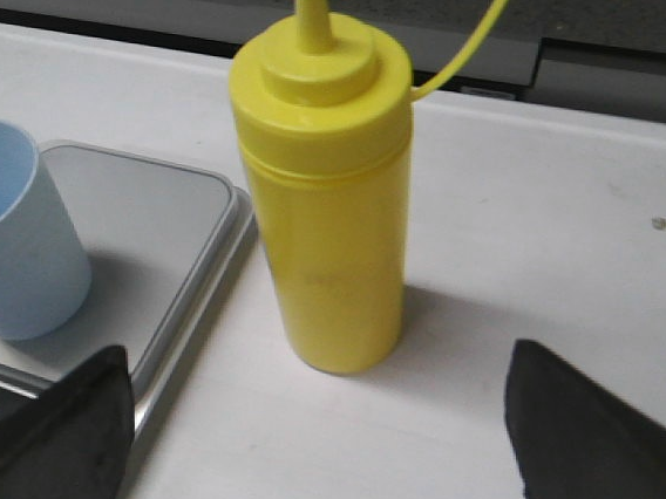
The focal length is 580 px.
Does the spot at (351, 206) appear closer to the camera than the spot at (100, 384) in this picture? nope
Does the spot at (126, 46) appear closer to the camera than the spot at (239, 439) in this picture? nope
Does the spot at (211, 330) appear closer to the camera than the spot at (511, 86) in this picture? yep
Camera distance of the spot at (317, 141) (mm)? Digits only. 169
